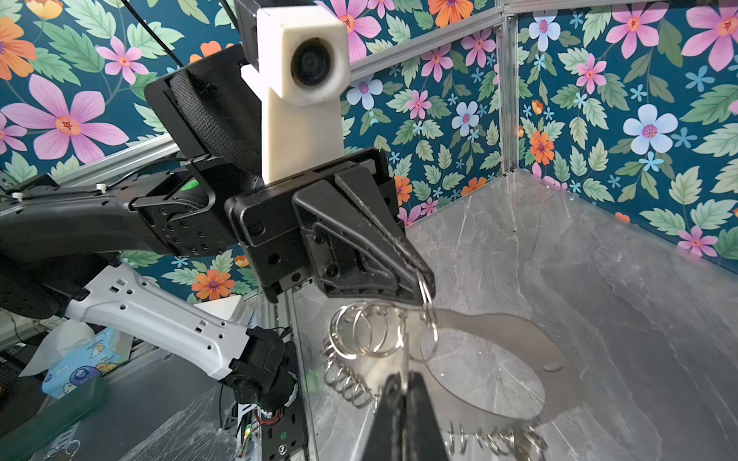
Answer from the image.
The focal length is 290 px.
spatial distance the surface at (344, 189) to the surface at (633, 306) ... 0.547m
the surface at (99, 446) depth value ... 0.607m
which farther the surface at (344, 189) or the surface at (75, 265) ... the surface at (75, 265)
depth of the surface at (112, 98) ... 0.544m
the surface at (564, 49)/the surface at (212, 83) closer to camera ... the surface at (212, 83)
